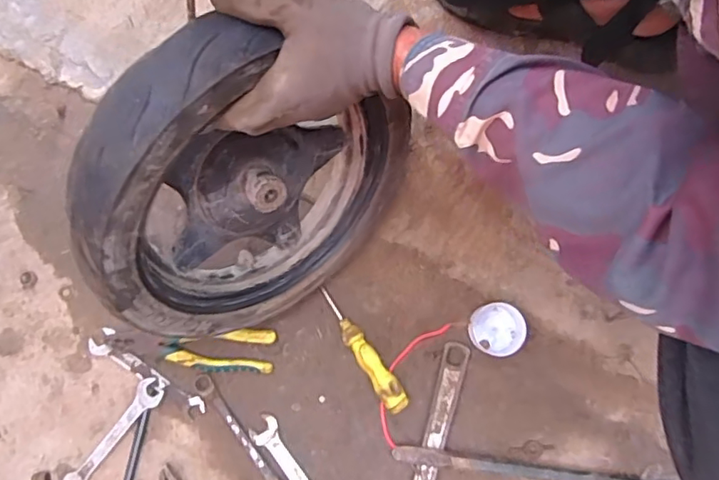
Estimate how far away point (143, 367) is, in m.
0.666
